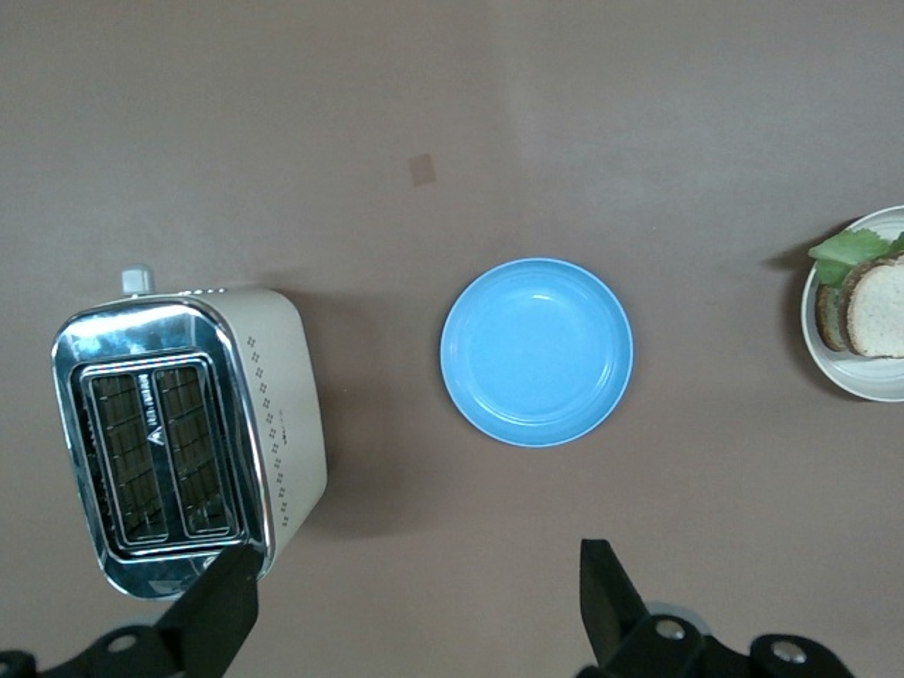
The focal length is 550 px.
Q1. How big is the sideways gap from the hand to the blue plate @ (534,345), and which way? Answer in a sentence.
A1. The lateral shift required before the jaws line up with the blue plate @ (534,345) is 9.2 centimeters right.

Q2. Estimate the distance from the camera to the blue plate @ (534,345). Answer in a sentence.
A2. As far as I can tell, the blue plate @ (534,345) is 57.9 centimeters from the camera.

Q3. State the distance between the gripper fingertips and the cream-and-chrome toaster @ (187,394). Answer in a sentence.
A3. The cream-and-chrome toaster @ (187,394) sits 35.3 centimeters from the gripper's fingertips.

